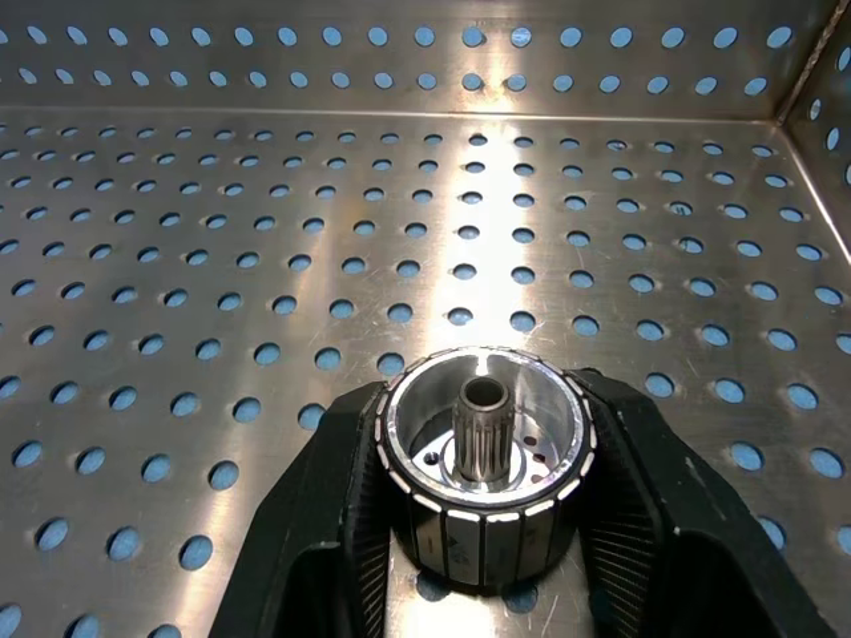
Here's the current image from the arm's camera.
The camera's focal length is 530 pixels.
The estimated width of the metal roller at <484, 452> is 1.3 inches.
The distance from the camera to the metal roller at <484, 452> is 3.3 inches.
